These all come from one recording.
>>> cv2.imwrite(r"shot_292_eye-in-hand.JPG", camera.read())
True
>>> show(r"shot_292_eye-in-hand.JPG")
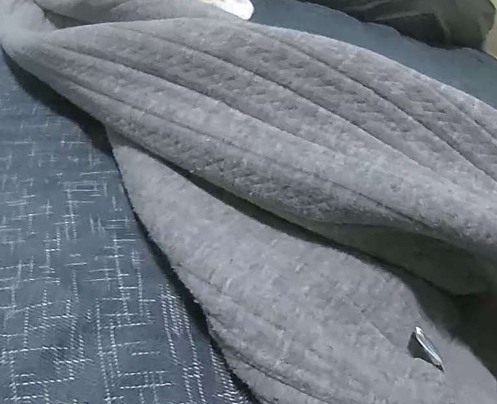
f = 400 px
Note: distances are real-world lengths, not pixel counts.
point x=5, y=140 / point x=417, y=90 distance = 23.5 cm
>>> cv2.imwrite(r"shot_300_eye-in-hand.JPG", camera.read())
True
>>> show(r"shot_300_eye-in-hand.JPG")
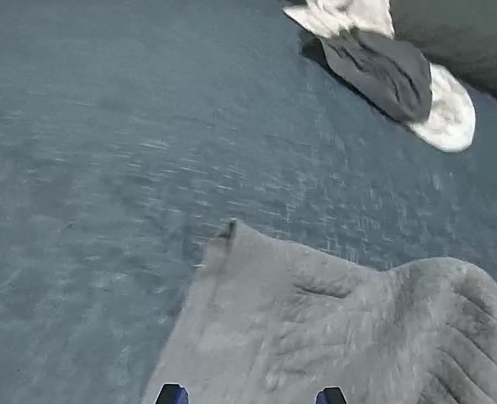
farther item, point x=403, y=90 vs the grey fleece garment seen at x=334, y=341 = point x=403, y=90
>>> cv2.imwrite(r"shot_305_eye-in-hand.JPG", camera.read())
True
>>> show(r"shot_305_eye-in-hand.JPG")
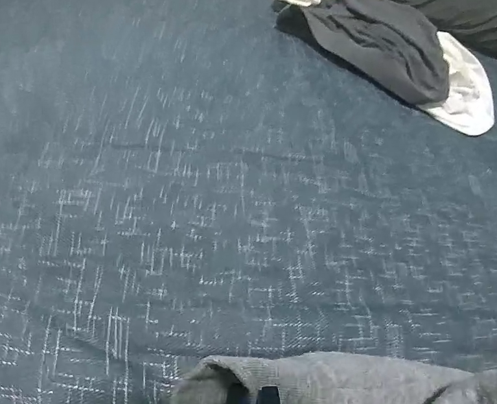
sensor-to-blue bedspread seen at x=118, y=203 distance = 21.5 cm
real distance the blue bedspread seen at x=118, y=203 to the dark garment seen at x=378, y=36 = 35.3 cm
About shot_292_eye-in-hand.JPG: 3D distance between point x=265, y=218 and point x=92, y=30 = 15.7 cm
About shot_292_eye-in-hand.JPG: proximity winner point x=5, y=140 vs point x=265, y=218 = point x=265, y=218
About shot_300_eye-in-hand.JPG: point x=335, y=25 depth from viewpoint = 64.7 cm
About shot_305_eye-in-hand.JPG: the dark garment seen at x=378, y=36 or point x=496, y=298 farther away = the dark garment seen at x=378, y=36
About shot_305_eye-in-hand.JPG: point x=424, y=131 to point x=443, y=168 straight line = 5.3 cm
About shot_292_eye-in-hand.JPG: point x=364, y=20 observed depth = 84.5 cm
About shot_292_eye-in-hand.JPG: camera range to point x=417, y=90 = 16.6 cm
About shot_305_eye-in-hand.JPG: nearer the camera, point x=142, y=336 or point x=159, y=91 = point x=142, y=336
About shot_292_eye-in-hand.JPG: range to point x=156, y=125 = 19.5 cm
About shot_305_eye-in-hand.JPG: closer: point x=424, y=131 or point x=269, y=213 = point x=269, y=213
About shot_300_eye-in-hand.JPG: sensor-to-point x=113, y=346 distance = 20.8 cm
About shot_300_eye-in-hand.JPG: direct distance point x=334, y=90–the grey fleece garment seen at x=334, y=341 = 37.8 cm
